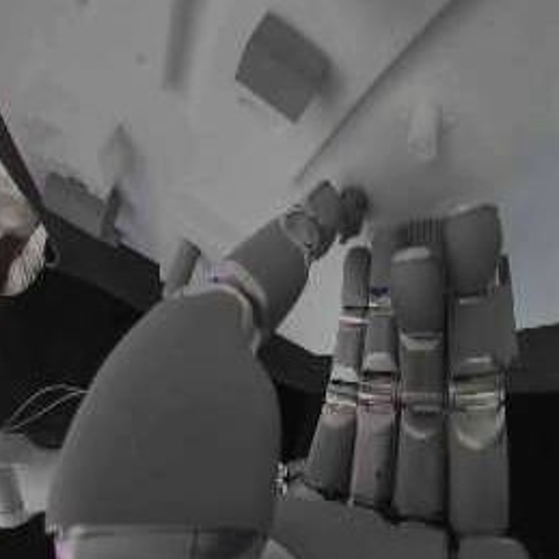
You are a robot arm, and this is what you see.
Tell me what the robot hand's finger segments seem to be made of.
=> They seem to be made of hard plastic or metal.
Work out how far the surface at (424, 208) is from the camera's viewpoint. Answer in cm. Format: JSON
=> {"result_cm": 12.3}
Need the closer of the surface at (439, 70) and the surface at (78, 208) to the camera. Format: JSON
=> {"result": "surface at (439, 70)"}
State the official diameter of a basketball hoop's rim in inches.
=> 18 inches
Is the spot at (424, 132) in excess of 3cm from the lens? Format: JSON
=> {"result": true}
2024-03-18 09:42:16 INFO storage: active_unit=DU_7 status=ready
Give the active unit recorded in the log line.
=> DU_7
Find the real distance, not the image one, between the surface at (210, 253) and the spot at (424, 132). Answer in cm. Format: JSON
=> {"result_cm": 16.1}
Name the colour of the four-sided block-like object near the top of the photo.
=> It is dark grey.
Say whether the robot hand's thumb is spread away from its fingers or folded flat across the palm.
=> Spread away from the fingers
